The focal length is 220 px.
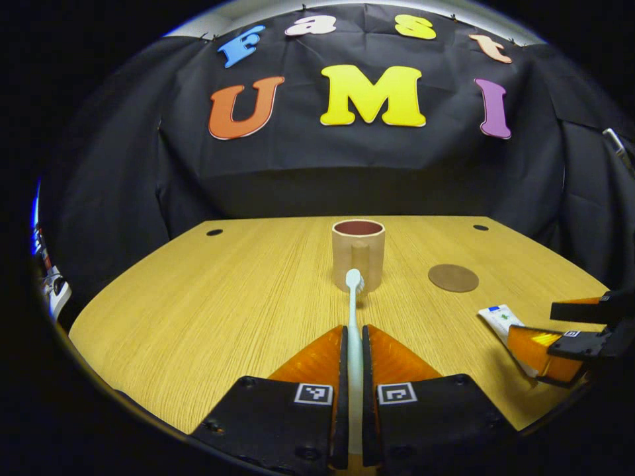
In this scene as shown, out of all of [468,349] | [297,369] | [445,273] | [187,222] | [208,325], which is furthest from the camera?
[187,222]

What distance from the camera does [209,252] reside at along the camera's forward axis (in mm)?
451

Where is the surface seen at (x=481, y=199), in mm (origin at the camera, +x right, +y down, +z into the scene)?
(559, -163, 559)

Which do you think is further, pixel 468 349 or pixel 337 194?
pixel 337 194

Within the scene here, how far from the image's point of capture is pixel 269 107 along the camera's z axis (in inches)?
22.08

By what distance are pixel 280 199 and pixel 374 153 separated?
331mm

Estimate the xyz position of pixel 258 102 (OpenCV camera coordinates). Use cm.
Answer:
(-22.7, -51.2, 55.8)

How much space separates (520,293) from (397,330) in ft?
0.738

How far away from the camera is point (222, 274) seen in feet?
1.166

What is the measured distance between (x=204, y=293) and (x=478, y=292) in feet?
1.406

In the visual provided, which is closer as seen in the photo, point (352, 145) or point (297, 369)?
point (297, 369)

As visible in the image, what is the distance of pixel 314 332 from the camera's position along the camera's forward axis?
0.729 ft

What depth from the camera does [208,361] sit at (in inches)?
6.85

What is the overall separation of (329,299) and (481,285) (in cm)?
24.1

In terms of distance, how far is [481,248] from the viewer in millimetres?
368

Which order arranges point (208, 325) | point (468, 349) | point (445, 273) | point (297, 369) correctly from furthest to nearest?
point (445, 273) > point (208, 325) > point (468, 349) > point (297, 369)

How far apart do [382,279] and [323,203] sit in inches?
15.70

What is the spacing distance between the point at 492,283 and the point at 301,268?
33.1 cm

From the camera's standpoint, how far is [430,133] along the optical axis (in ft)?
1.690

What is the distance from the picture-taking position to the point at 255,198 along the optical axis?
2.188 ft

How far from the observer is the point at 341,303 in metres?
0.267

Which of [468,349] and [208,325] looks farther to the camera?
[208,325]

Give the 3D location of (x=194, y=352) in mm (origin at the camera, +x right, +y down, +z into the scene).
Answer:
(-156, 147, 185)
